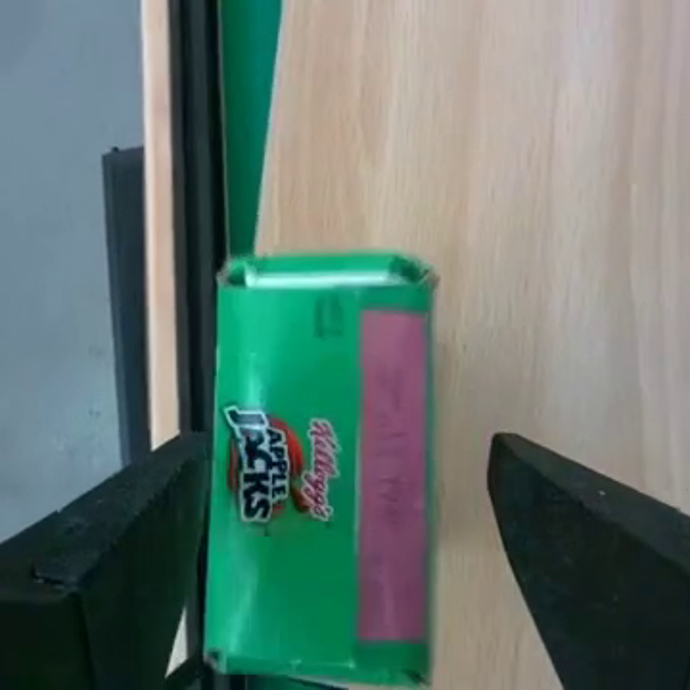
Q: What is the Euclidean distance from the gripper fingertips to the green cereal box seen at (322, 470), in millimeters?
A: roughly 7 millimeters
